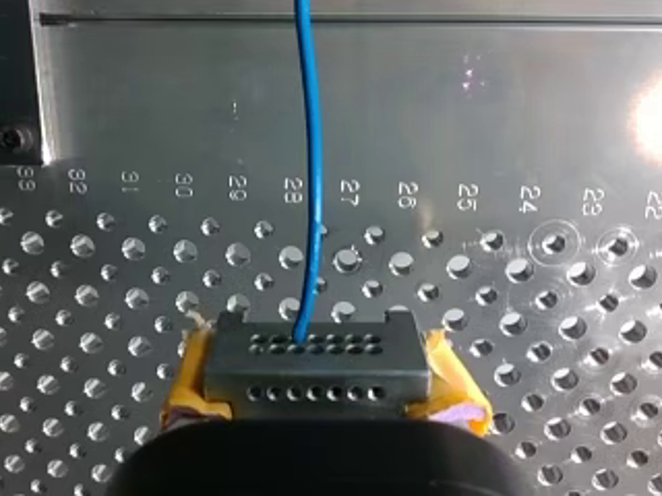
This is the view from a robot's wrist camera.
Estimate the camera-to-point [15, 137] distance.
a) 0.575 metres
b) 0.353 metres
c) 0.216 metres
c
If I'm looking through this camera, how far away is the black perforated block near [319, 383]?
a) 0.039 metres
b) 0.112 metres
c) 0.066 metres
b
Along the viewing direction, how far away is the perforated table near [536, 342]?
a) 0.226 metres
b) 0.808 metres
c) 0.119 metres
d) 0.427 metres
a
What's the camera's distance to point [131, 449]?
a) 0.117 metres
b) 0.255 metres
b
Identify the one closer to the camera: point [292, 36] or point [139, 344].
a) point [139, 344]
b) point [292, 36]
b
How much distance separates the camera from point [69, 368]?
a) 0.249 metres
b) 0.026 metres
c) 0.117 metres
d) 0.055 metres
a
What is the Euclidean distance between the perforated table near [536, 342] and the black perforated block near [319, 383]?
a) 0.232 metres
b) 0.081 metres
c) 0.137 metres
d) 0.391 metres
c
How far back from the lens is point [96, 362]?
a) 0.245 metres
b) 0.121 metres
a
